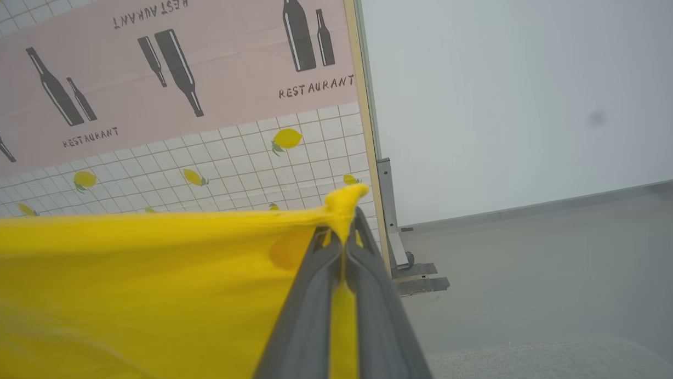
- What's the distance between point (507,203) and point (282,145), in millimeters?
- 773 millimeters
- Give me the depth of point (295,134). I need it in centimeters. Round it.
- 65 centimeters
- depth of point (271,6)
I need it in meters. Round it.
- 0.52 meters
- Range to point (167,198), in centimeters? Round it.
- 75 centimeters
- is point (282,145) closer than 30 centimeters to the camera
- nope
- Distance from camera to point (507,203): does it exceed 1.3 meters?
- nope
